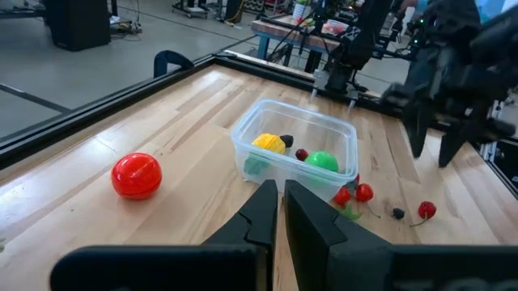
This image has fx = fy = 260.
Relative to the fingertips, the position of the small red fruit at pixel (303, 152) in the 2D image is higher.
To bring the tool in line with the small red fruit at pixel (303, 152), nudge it right.
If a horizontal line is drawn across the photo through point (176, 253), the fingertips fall above it.
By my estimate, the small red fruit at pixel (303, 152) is 16.4 inches from the camera.
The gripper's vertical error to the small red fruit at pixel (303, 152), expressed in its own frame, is 3.7 inches down.
